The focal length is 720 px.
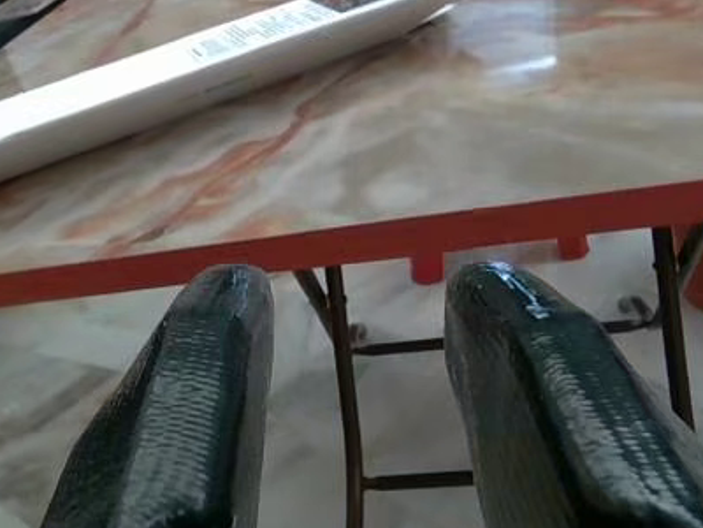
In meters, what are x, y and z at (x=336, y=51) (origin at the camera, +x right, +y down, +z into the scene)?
(-0.009, -0.120, 0.398)

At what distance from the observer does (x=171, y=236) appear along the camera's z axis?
29.2 cm

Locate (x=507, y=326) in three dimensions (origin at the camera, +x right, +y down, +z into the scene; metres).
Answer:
(0.017, 0.007, 0.079)

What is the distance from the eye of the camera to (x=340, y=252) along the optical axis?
278 millimetres

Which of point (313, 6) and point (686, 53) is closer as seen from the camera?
point (686, 53)

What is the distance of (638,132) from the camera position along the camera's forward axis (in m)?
0.282

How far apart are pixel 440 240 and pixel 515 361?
199 millimetres

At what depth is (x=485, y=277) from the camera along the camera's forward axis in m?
0.093

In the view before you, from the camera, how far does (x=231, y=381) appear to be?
6.6 cm

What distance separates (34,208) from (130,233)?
74mm

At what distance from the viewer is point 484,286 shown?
0.091 m

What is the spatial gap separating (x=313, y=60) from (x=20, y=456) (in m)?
1.046

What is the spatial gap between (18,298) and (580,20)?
1.042 feet

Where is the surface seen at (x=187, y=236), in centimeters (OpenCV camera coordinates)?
(-6.8, -1.1, 29.0)

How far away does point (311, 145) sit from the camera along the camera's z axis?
1.093 feet

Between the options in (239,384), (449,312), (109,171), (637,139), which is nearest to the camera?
(239,384)

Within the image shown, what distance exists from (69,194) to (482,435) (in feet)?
1.010

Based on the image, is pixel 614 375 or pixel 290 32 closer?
pixel 614 375

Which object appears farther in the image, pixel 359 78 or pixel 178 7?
pixel 178 7

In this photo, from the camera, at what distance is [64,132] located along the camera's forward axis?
34.8 cm

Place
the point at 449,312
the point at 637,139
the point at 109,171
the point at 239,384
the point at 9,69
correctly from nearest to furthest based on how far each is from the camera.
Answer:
the point at 239,384 < the point at 449,312 < the point at 637,139 < the point at 109,171 < the point at 9,69

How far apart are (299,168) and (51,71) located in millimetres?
333

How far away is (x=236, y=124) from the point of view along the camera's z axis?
1.220ft
